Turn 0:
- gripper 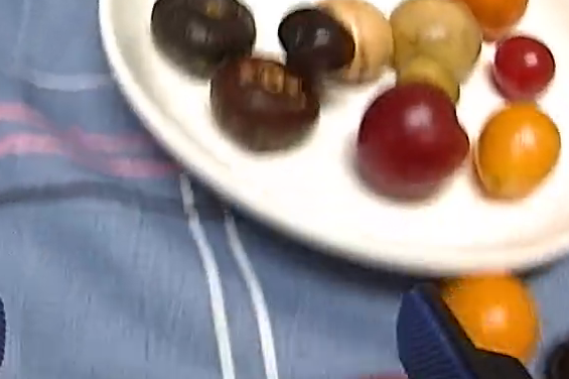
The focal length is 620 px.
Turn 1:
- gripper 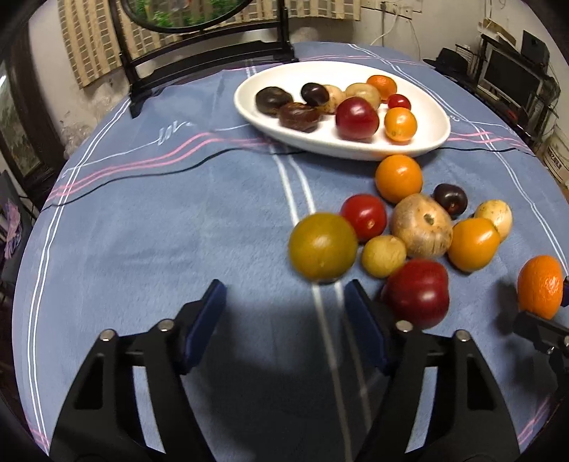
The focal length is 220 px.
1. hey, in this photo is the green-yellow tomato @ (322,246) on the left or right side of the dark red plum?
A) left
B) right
A) left
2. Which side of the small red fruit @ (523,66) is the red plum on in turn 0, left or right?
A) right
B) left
B) left
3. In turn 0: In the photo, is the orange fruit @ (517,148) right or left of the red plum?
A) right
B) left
A) right
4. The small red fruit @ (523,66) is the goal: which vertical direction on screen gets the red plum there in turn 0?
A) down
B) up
B) up
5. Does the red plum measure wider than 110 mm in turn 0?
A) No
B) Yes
A) No
